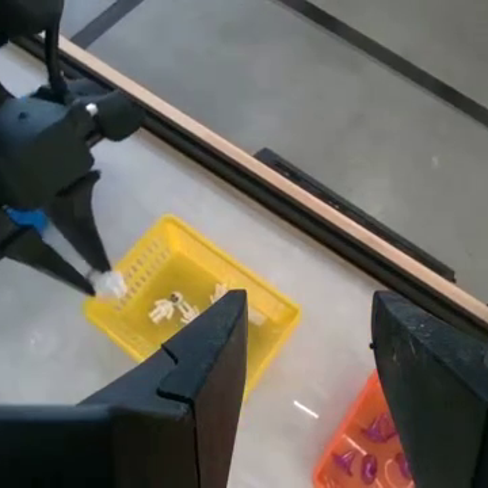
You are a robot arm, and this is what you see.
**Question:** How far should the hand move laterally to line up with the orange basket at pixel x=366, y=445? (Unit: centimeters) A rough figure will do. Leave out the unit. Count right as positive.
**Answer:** 7

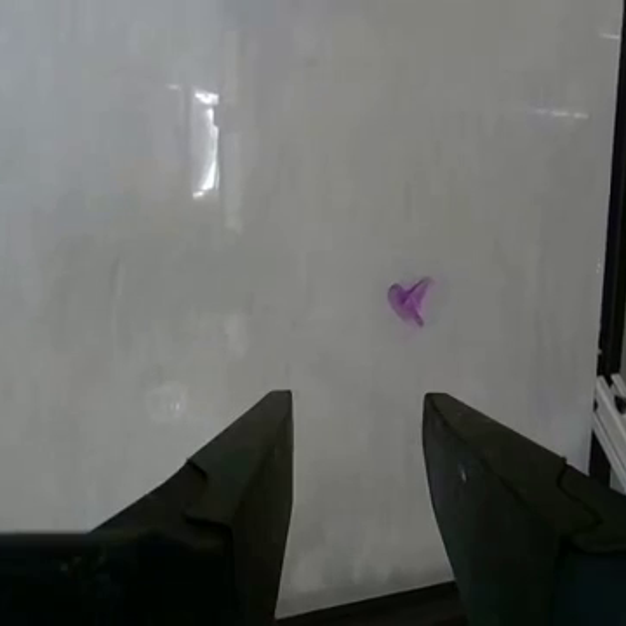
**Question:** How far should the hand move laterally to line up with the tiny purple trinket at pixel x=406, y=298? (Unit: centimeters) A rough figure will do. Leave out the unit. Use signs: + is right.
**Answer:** 4

